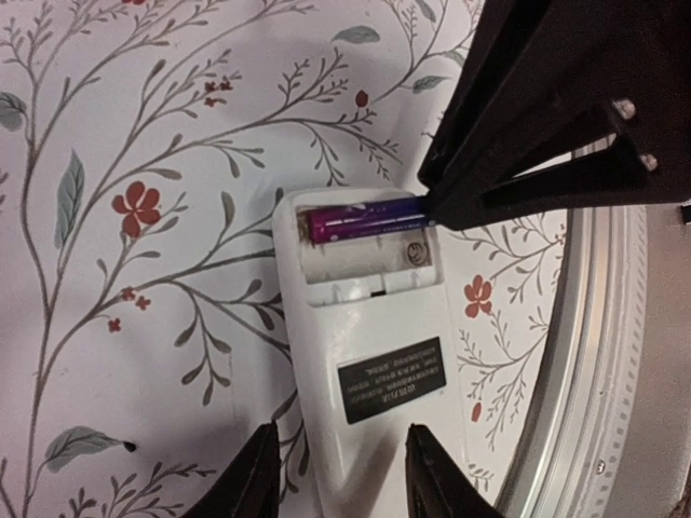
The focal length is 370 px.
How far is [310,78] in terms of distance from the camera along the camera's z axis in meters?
0.127

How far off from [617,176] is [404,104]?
0.306 ft

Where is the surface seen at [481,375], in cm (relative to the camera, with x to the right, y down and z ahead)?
(5.8, 5.1, 14.2)

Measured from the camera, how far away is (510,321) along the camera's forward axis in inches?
6.09

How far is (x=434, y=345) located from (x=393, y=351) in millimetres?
16

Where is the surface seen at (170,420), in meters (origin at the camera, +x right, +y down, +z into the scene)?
(-0.049, 0.047, 0.089)

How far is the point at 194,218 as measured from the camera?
0.102 m

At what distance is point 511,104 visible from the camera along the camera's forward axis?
6.7 cm

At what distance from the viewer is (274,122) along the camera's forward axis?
11.8cm

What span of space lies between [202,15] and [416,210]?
0.350ft

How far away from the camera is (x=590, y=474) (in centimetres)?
17.4

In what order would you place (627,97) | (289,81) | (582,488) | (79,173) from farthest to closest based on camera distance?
(582,488), (289,81), (79,173), (627,97)

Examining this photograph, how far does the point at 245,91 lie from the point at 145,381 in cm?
9.7

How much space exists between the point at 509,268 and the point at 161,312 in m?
0.144

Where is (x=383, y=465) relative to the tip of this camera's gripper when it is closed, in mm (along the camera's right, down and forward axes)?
(12, 11, 2)

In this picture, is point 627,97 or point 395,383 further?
point 395,383

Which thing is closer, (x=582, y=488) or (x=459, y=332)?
(x=459, y=332)

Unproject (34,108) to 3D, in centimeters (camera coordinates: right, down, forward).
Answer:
(-9.7, -4.6, 8.1)

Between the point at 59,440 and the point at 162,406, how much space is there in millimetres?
34

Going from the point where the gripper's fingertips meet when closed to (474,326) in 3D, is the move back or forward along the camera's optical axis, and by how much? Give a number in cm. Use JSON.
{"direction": "forward", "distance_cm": 5.0}

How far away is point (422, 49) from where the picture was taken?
160mm

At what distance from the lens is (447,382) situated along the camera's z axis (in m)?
0.111

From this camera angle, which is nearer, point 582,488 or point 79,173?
point 79,173

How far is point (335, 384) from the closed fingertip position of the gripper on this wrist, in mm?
17

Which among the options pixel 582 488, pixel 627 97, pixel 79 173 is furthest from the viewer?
pixel 582 488

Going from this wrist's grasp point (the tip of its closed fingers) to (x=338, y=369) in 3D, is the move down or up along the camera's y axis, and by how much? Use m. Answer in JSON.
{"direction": "up", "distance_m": 0.021}

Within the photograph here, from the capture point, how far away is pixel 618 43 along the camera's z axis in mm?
40
